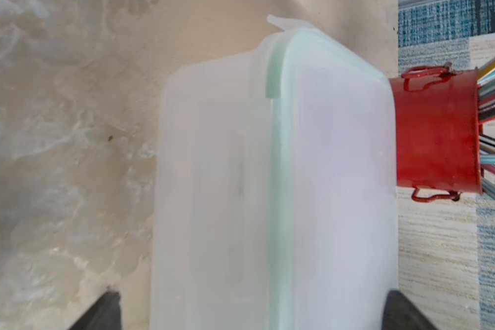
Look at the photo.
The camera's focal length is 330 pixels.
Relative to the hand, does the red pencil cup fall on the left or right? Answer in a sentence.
Pretty sure it's right.

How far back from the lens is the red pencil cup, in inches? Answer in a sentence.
Its depth is about 10 in.

